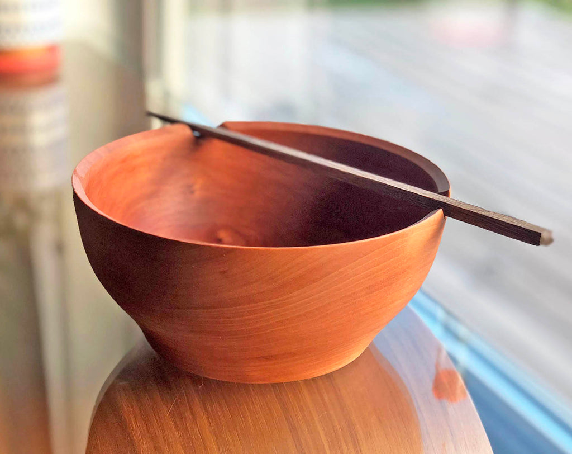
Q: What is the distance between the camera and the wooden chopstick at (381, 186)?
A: Approximately 15.8 inches.
